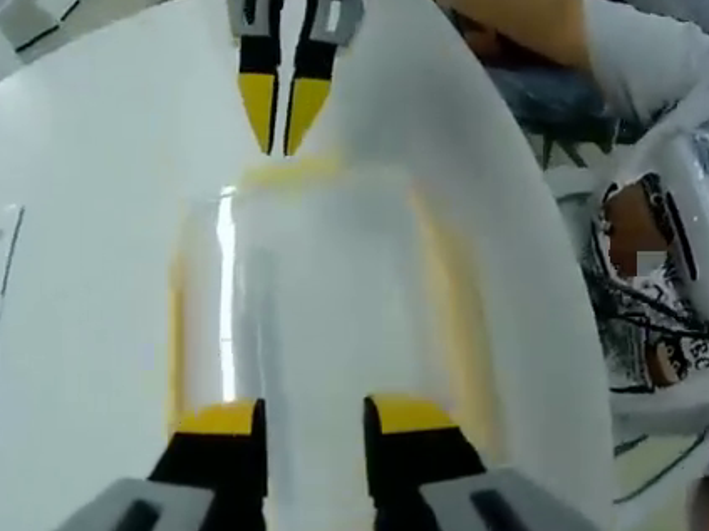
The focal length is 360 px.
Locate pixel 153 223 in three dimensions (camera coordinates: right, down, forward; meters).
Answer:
(-0.175, -0.034, 0.272)

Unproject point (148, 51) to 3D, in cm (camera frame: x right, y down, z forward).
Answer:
(-29.8, -31.5, 38.4)

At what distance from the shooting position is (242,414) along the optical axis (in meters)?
0.09

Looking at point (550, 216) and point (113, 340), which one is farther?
point (550, 216)

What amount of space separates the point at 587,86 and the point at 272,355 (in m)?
0.83

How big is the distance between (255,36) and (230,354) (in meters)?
0.21

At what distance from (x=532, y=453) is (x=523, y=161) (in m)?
0.24

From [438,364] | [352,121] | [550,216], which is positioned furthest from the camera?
[352,121]

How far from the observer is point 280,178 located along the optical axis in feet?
0.94

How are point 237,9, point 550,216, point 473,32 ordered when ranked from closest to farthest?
point 237,9
point 550,216
point 473,32

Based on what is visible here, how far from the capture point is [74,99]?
0.36m

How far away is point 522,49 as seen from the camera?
0.58m

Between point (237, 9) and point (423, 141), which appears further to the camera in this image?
point (423, 141)

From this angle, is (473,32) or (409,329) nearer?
(409,329)

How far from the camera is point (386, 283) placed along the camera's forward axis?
9.89 inches

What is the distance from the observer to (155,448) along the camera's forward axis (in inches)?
8.04

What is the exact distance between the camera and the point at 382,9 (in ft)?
1.29

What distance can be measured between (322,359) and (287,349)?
0.082 ft

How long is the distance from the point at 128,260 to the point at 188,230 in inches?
2.48

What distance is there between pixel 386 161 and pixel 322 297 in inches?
5.04

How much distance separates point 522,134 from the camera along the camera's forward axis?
303 mm

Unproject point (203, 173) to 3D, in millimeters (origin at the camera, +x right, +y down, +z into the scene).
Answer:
(-135, -82, 290)

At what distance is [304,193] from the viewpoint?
11.00 inches
